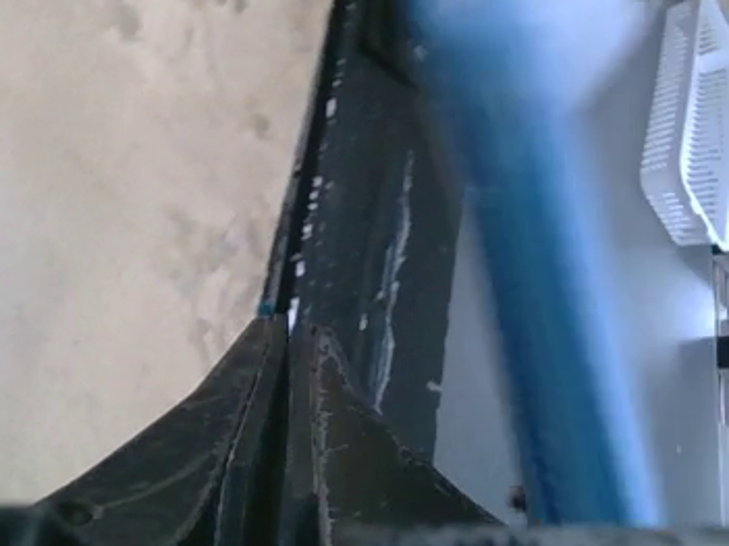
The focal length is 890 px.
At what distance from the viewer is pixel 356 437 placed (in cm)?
9.5

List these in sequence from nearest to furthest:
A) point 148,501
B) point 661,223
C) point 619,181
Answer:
1. point 148,501
2. point 619,181
3. point 661,223

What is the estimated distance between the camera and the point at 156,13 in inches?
14.61

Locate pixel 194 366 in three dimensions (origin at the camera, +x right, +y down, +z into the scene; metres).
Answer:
(-0.068, 0.037, 0.360)

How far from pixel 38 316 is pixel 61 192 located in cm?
4.7

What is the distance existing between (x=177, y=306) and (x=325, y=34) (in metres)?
0.181

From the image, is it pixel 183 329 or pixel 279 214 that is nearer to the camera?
pixel 183 329

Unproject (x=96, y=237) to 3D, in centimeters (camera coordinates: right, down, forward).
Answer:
(-10.1, -1.4, 33.2)

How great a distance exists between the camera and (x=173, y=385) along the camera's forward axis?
35.1 centimetres

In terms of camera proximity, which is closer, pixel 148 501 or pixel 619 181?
pixel 148 501

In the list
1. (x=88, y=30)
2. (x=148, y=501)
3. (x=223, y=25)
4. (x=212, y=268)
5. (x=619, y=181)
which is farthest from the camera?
(x=619, y=181)

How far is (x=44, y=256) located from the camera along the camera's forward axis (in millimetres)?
314

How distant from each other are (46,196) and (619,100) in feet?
1.779

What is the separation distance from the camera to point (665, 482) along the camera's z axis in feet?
2.205

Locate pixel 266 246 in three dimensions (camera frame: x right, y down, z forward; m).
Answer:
(-0.044, -0.013, 0.403)

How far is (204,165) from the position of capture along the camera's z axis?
37.9 centimetres

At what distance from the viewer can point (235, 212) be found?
0.390m

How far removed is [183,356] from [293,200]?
10.2cm

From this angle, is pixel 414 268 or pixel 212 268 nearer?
pixel 212 268

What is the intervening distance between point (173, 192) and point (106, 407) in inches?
3.61

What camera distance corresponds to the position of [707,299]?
0.816 metres

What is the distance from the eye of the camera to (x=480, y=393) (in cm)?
50.5

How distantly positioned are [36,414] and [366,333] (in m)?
0.177
